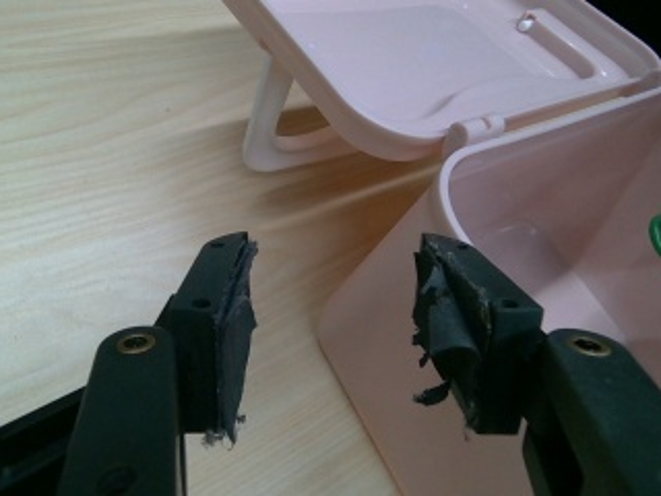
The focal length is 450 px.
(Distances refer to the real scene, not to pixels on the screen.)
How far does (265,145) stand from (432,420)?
153mm

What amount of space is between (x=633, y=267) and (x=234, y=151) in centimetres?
26.8

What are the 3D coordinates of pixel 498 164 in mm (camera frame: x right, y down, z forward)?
(69, -35, 191)

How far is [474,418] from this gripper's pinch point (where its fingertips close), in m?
0.046

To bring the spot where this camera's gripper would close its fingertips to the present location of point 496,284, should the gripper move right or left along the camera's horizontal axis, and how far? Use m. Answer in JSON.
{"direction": "right", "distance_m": 0.030}

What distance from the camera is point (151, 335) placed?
0.230 ft

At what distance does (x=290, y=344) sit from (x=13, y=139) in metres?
0.183

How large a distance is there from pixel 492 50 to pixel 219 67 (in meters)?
0.176

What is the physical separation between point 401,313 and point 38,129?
0.713ft

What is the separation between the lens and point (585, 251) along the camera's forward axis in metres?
0.324

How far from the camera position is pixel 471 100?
0.670 ft

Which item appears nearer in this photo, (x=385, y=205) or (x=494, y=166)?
(x=494, y=166)

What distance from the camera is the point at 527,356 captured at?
7.9cm

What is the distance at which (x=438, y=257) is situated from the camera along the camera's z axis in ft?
0.324

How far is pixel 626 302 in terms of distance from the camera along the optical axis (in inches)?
12.35

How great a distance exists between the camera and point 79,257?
211 mm

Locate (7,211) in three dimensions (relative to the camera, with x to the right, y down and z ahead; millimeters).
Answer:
(-159, -18, 208)

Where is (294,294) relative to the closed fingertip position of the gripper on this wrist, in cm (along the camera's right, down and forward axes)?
(-2.1, 1.8, 13.2)

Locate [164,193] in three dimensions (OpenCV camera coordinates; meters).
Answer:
(-0.093, -0.031, 0.245)

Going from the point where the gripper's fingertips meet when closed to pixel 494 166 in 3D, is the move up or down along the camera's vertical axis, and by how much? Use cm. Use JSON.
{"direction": "up", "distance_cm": 4.1}

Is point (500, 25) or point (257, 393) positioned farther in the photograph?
point (500, 25)

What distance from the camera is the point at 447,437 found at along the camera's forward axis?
172 mm

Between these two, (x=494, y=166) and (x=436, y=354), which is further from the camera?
(x=494, y=166)

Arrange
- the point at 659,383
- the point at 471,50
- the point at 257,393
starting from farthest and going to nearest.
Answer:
the point at 659,383, the point at 471,50, the point at 257,393

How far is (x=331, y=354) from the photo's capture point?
227mm

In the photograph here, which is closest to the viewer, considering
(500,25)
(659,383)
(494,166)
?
(494,166)
